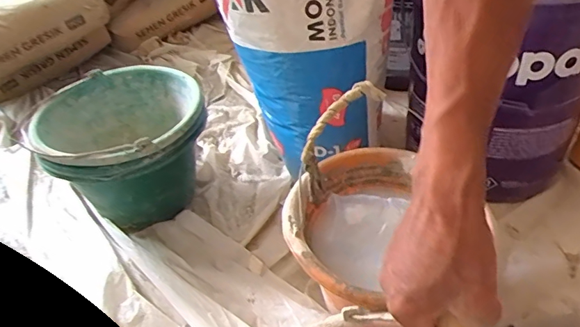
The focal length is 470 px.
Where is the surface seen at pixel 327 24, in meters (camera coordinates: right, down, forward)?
(0.050, -0.188, 0.631)

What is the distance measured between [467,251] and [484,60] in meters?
0.12

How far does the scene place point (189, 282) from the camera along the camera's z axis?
0.68 meters

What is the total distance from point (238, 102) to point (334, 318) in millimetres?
698

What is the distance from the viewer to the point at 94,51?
1262 millimetres

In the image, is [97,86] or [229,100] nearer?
[97,86]

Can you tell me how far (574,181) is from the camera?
787 mm

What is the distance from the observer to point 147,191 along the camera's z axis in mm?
734

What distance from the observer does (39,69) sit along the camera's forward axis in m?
1.18

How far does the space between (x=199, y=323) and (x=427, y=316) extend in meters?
0.39

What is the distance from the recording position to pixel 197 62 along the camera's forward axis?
124.2cm

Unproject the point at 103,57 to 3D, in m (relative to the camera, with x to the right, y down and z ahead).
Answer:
(-0.506, -0.289, 1.275)

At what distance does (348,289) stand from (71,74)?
1108 mm

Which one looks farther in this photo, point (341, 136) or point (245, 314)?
point (341, 136)

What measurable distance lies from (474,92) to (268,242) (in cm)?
51.9

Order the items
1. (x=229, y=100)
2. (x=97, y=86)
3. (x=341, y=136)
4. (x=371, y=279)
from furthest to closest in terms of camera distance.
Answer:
1. (x=229, y=100)
2. (x=97, y=86)
3. (x=341, y=136)
4. (x=371, y=279)

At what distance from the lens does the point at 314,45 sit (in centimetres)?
64.4

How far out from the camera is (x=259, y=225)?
2.583ft

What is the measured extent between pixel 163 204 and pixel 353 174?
12.78 inches

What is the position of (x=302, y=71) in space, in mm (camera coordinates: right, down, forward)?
(18, -130, 663)

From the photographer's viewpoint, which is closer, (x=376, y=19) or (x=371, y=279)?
(x=371, y=279)

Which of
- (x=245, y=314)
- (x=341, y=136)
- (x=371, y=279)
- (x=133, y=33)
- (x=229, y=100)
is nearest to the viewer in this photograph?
(x=371, y=279)

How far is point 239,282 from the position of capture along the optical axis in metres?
0.69
